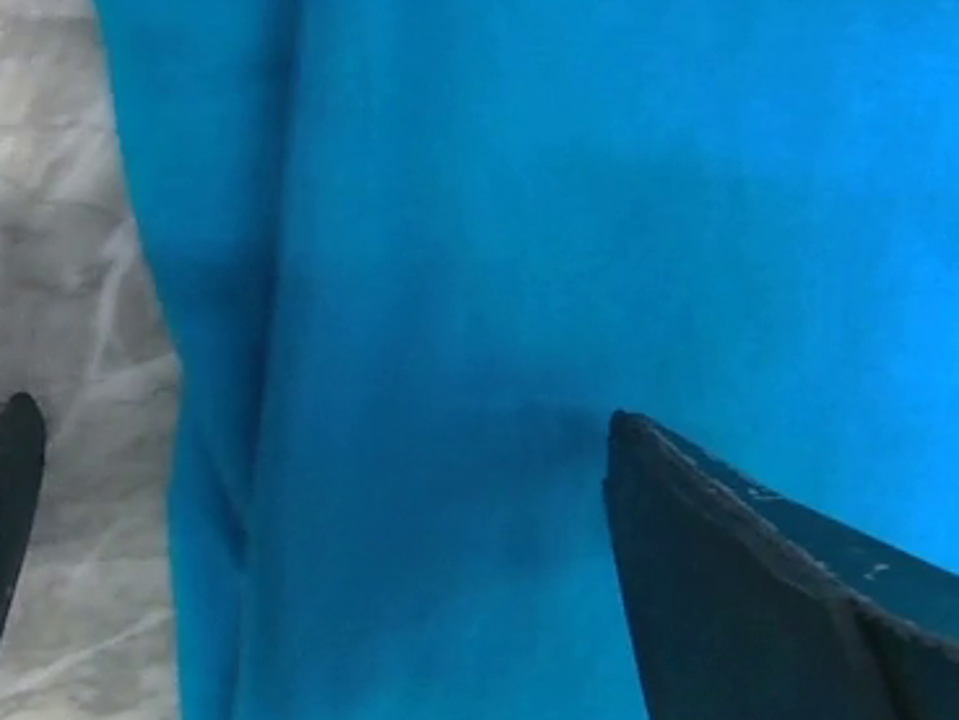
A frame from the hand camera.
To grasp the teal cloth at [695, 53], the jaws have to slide right.
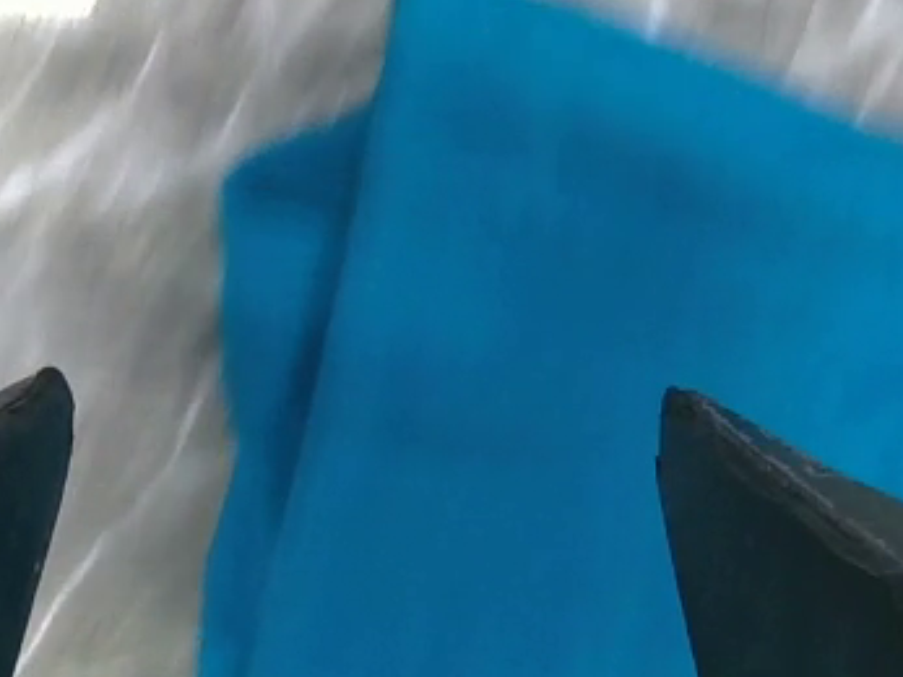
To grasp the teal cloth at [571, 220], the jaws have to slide right.
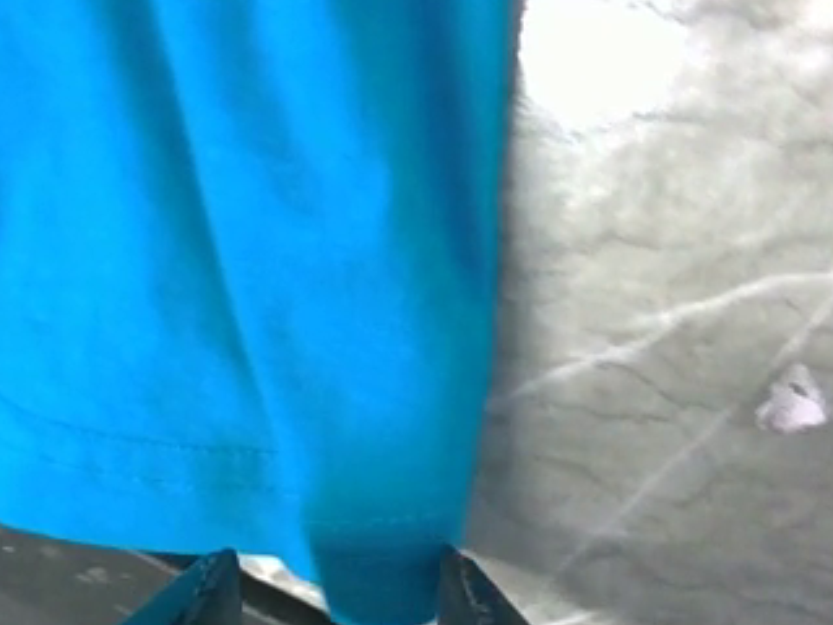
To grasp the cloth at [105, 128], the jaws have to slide left.
